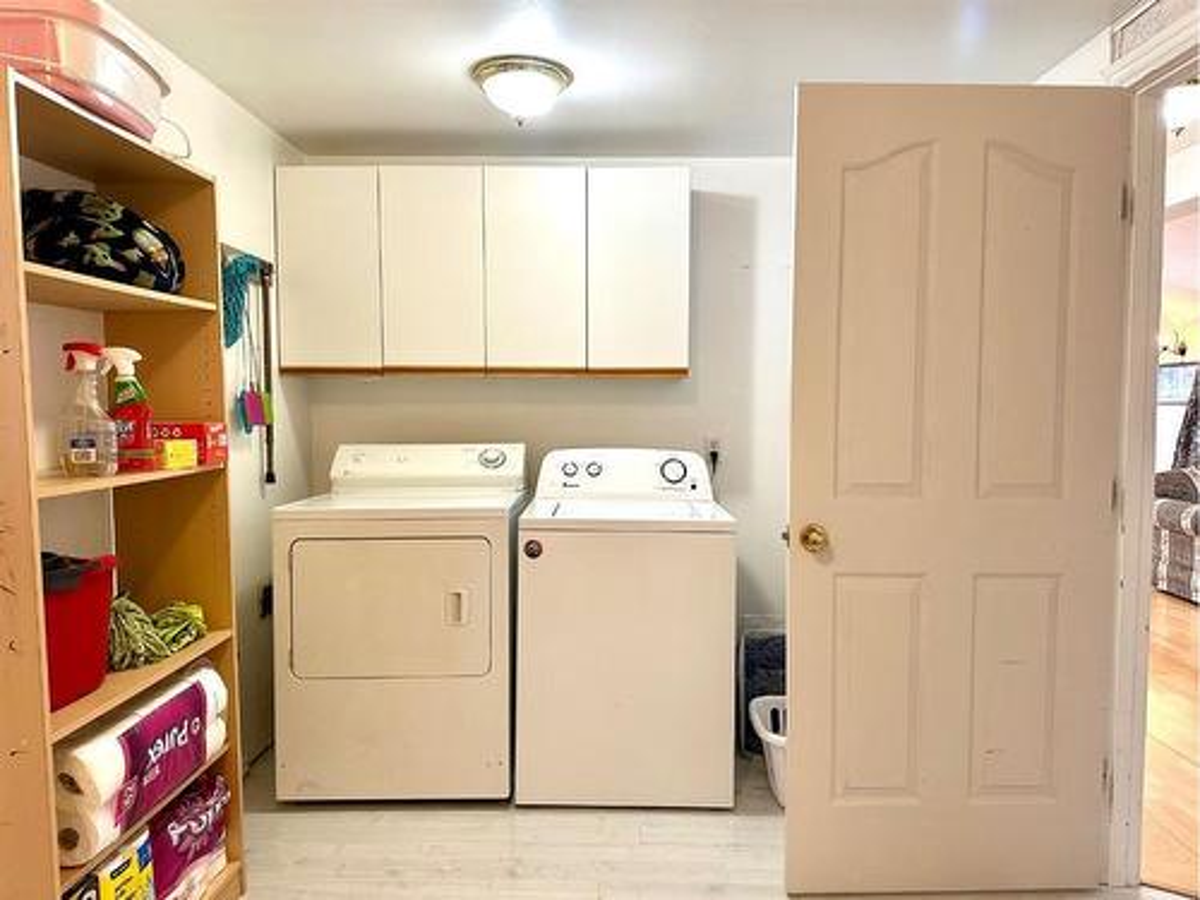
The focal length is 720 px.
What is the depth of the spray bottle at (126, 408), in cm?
162.3
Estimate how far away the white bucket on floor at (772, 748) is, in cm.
237.9
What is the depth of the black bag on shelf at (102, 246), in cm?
148.1
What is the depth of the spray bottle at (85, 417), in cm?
150.3
